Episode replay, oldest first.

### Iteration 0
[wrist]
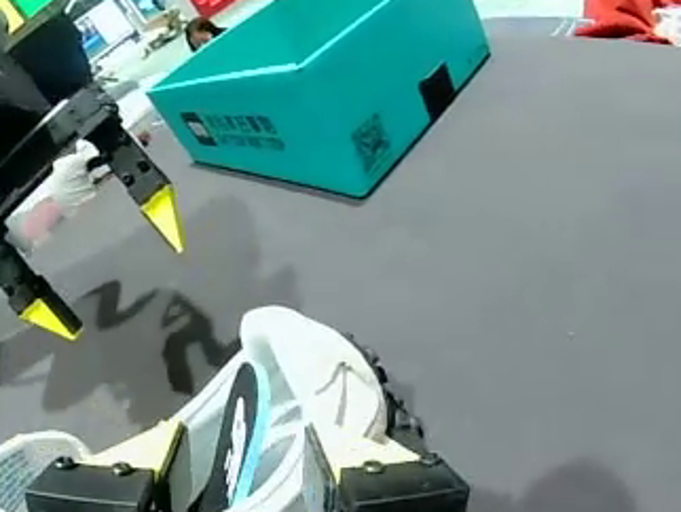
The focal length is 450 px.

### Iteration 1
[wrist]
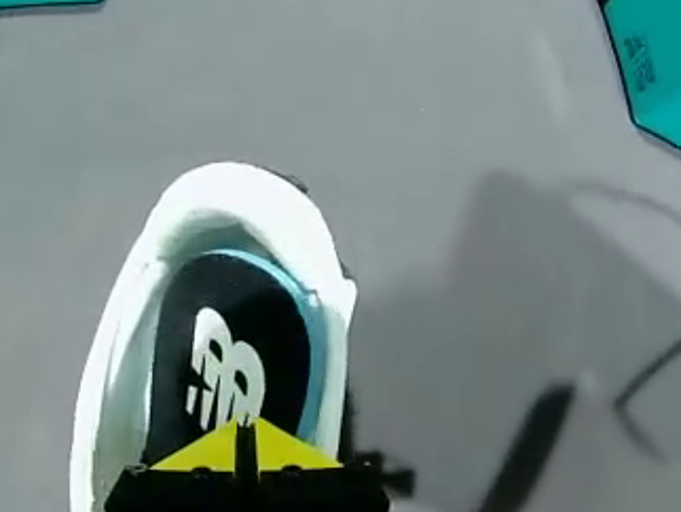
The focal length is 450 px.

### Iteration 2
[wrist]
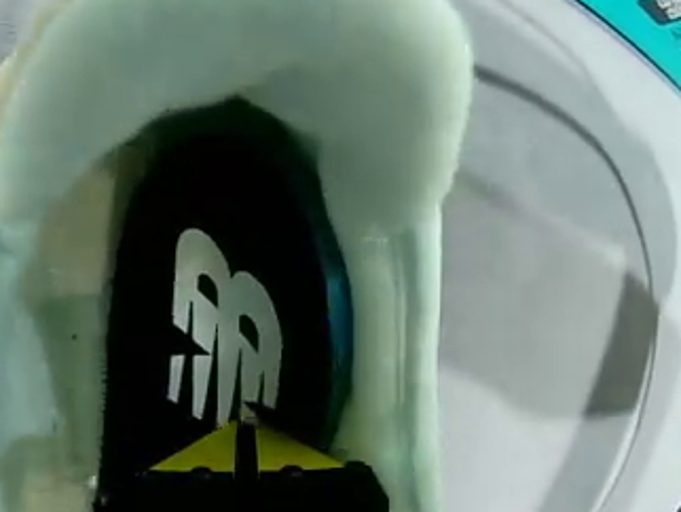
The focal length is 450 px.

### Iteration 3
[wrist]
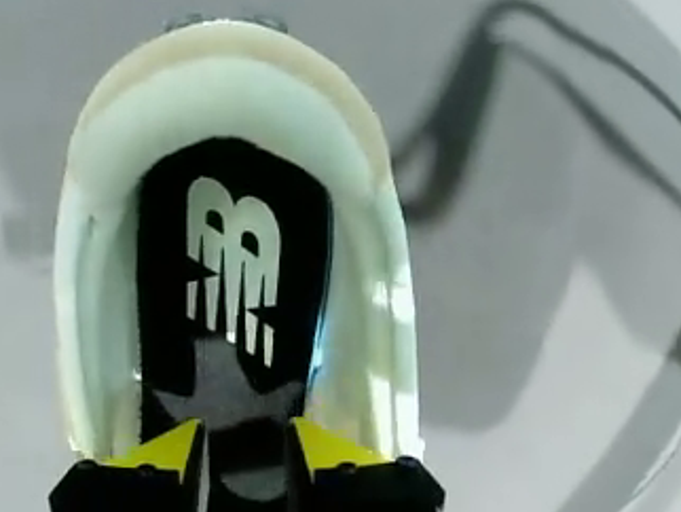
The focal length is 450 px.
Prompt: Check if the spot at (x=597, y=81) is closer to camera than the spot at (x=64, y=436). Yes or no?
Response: No.

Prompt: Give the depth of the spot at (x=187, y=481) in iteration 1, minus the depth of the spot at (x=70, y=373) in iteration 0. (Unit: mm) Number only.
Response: -341

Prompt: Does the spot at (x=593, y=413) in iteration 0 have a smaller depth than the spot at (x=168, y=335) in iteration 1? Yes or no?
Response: No.

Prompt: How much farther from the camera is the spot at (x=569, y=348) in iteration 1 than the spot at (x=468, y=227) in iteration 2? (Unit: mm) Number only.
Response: 39

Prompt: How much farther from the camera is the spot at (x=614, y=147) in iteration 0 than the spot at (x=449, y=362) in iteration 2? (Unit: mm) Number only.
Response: 136

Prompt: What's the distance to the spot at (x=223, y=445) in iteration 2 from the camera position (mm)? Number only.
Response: 89

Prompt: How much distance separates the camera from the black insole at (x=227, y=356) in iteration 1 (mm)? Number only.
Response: 132

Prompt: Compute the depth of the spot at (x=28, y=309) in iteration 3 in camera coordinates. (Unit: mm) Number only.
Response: 150

